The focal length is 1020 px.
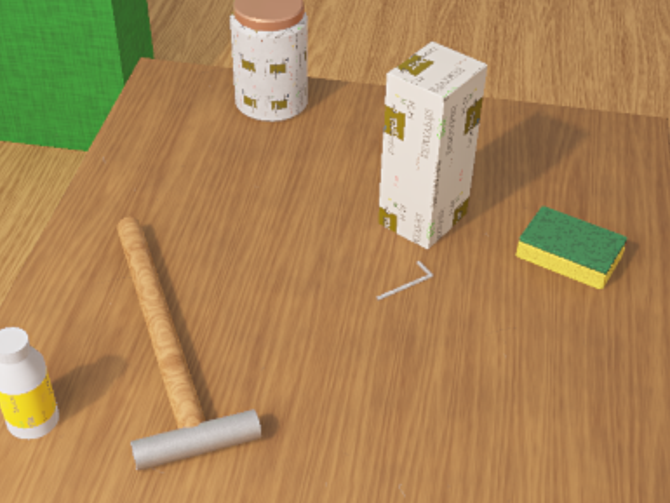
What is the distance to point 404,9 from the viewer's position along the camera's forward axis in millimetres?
2771

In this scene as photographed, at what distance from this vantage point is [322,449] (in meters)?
0.90

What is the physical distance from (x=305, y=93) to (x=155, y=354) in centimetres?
44.3

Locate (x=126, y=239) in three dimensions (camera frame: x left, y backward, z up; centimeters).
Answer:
(21.7, -107.1, 1.2)

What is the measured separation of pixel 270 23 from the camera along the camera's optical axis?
117.7cm

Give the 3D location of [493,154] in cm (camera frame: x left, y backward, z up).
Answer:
(-19.0, -123.1, 11.7)

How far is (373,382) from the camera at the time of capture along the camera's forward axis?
963 millimetres

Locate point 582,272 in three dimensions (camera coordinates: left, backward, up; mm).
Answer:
(-257, -1058, -22)

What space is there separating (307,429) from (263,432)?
0.04m

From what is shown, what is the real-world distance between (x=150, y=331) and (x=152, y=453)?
0.484 feet

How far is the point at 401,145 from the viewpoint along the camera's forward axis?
1.04 m

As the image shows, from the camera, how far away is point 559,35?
8.824 feet

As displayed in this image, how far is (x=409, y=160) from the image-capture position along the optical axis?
1.05 meters

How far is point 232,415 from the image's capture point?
2.955 ft

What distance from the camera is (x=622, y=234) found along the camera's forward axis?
1.13 metres
